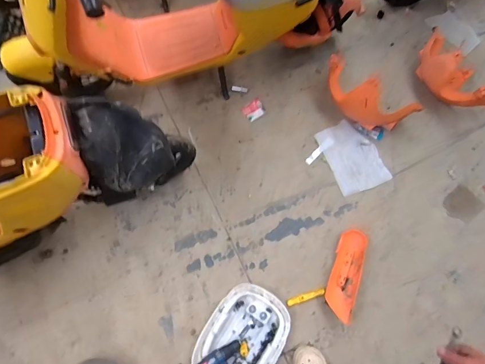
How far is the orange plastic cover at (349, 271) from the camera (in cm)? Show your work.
Endpoints: (360, 230), (337, 317)
Actual span ≈ 34.8 cm
Apparent span = sqrt((360 - 337)^2 + (317 - 230)^2) = 90 px
Focal length ≈ 340 px
Depth = focal length * actual span / apparent span = 340 * 34.8 / 90 = 131.5 cm
